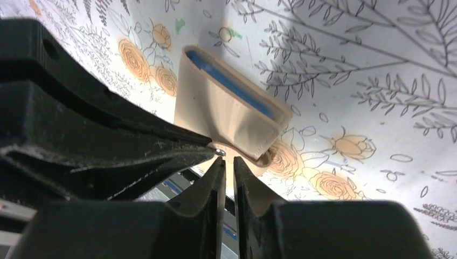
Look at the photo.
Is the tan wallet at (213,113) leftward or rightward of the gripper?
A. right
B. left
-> B
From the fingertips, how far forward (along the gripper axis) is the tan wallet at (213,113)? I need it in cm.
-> 2.5 cm
